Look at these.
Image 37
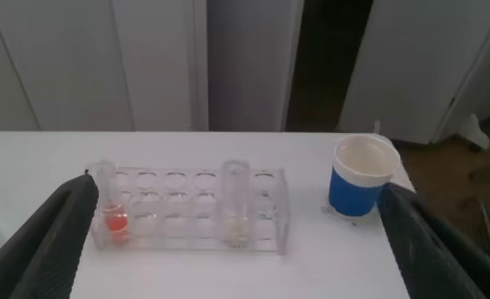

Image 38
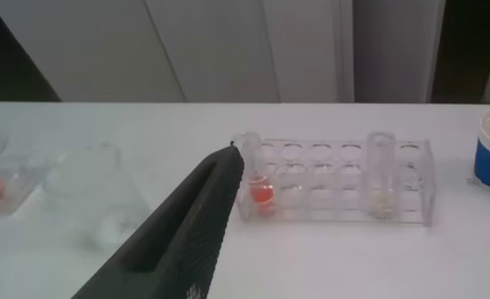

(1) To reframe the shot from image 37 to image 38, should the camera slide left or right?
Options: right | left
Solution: left
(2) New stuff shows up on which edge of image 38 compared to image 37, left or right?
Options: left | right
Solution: left
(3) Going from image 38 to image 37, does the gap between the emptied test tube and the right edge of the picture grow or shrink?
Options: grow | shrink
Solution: grow
